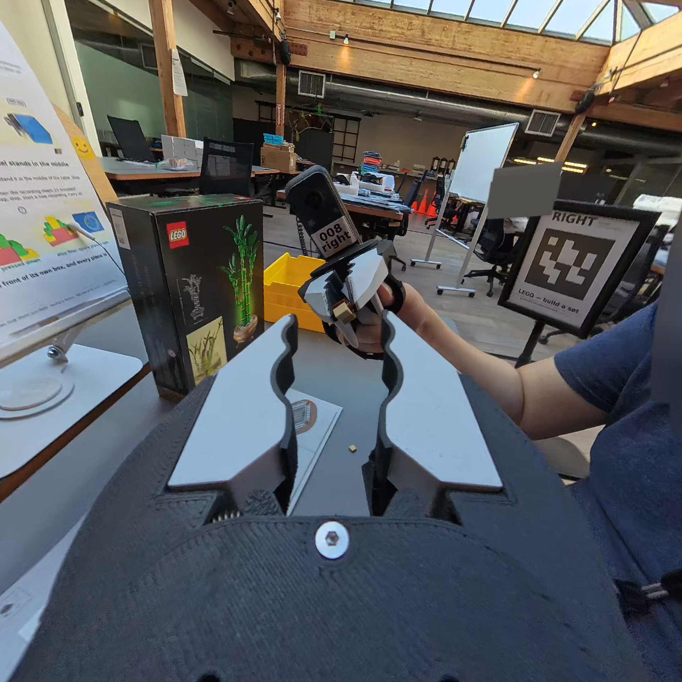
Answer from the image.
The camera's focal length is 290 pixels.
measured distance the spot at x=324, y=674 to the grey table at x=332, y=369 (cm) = 50.0
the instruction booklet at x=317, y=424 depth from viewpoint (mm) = 422
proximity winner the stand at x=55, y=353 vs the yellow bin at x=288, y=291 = stand
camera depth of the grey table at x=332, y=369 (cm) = 53.7
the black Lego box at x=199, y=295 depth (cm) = 35.6
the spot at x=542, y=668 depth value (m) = 0.038
